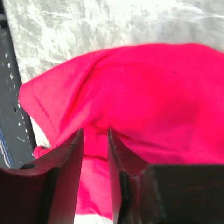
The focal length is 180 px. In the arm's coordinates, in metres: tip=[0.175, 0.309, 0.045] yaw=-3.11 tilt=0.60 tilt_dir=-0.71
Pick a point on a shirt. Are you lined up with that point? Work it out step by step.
Shirt: pixel (158, 93)
Where the gripper would land, going straight down: (103, 123)
Gap right in the picture ~ 0.042 m
Gap up in the picture ~ 0.036 m
Picture right, in the arm's axes = (cos(yaw), sin(yaw)) = (cos(-3.11), sin(-3.11)) = (-1.000, -0.032)
Picture up, in the arm's axes = (-sin(yaw), cos(yaw)) = (0.032, -1.000)
Move = gap right * picture right + gap up * picture up = 0.042 * (-1.000, -0.032) + 0.036 * (0.032, -1.000) = (-0.041, -0.037) m
Target = tip + move = (0.175, 0.309) + (-0.041, -0.037) = (0.134, 0.272) m
Distance to move = sqrt((-0.041)**2 + (-0.037)**2) = 0.055 m
Lined up (within 0.02 m)? 0.055 >= 0.02, so no
